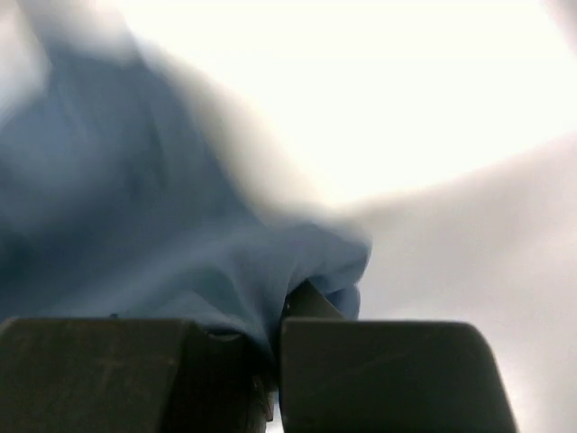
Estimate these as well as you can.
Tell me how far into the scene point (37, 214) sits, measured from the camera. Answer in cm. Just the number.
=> 28.4
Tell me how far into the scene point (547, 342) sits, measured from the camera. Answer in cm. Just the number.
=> 27.4
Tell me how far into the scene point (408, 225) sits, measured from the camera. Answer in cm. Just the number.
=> 30.8
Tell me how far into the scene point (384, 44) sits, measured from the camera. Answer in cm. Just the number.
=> 33.5
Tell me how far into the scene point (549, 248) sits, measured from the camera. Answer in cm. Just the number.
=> 28.4
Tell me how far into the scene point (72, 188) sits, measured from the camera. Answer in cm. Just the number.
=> 29.2
